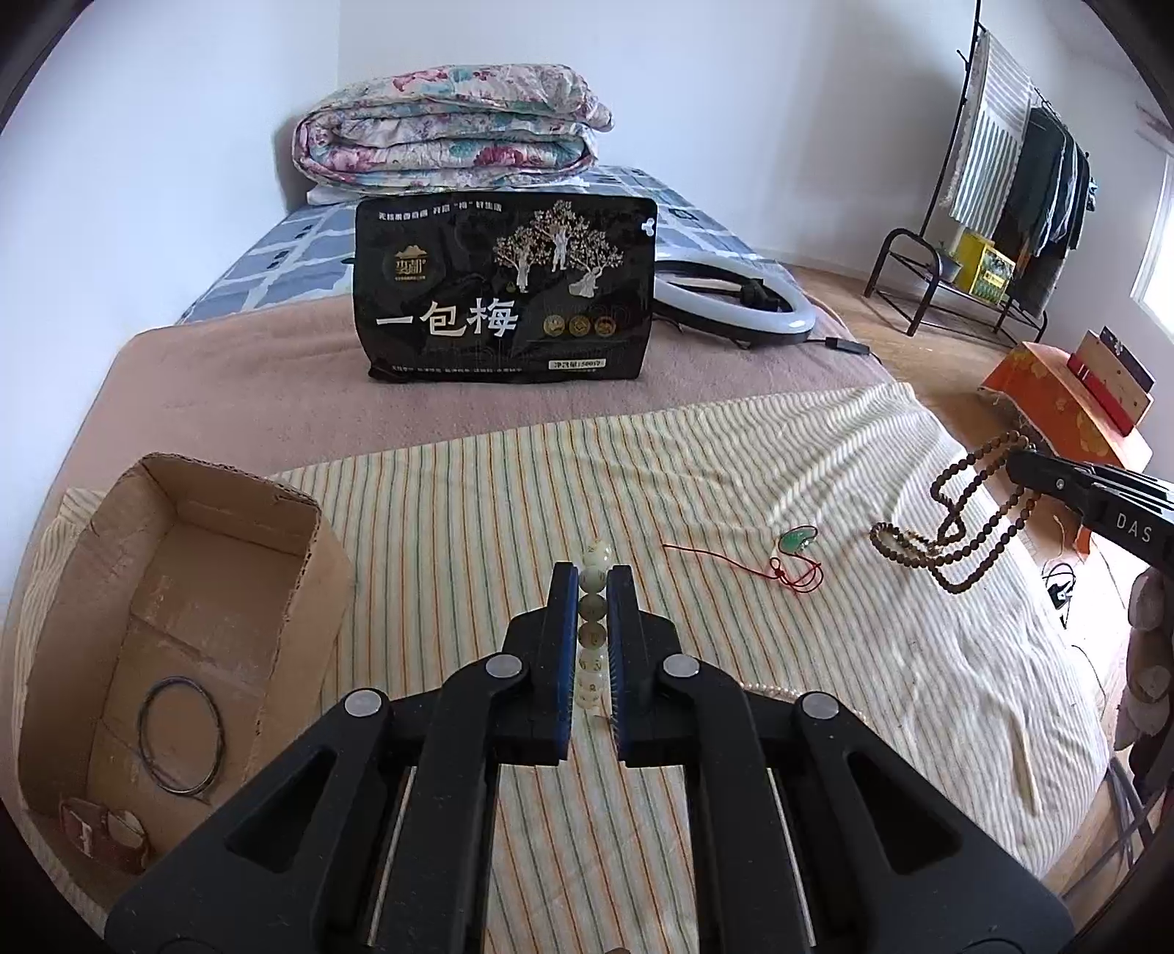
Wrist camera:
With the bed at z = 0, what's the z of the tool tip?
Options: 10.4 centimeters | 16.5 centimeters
10.4 centimeters

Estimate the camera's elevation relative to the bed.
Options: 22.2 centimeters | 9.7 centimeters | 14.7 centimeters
22.2 centimeters

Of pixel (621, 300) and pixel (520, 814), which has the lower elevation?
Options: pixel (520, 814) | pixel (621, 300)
pixel (520, 814)

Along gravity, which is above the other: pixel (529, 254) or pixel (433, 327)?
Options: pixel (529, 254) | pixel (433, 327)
pixel (529, 254)

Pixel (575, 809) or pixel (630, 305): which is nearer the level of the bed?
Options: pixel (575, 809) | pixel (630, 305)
pixel (575, 809)

